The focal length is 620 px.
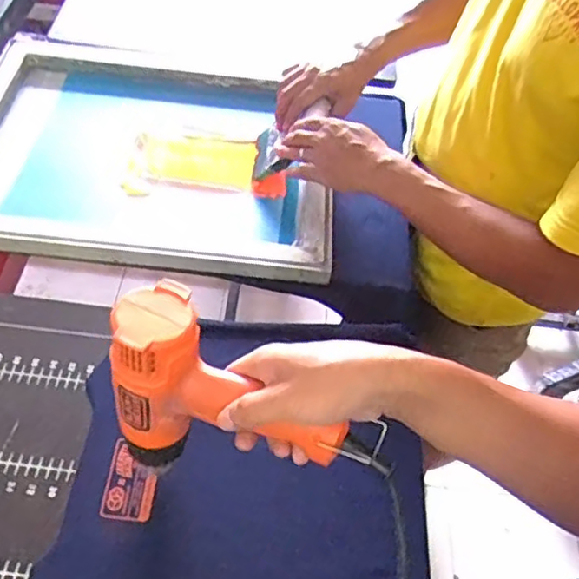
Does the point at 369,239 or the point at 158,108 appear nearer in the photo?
the point at 369,239

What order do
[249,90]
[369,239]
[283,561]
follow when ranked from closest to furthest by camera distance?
[283,561], [369,239], [249,90]

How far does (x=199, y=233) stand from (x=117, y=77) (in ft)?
1.187

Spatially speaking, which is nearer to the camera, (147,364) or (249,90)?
(147,364)

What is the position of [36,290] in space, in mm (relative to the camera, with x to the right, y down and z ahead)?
(-778, 3, 1876)

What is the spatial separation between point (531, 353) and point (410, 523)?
1446mm

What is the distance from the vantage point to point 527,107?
643mm

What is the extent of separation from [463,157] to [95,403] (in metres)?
0.509

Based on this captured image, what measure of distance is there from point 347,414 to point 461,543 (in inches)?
46.57

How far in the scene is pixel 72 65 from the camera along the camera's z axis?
1.014m

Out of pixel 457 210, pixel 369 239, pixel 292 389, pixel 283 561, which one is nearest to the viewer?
pixel 292 389

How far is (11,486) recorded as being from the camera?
0.576 meters

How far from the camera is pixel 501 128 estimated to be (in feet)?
2.263

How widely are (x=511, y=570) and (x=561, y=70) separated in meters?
1.186

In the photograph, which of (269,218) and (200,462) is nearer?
(200,462)

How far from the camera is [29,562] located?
21.09 inches

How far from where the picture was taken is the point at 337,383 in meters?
0.410

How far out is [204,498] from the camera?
58.9 cm

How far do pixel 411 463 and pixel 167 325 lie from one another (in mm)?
281

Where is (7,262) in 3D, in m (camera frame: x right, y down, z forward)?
(-0.372, -0.035, 0.805)

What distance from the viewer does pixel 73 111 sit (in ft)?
3.166

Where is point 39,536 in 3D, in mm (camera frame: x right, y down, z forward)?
(-229, 226, 550)

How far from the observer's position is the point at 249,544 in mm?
572
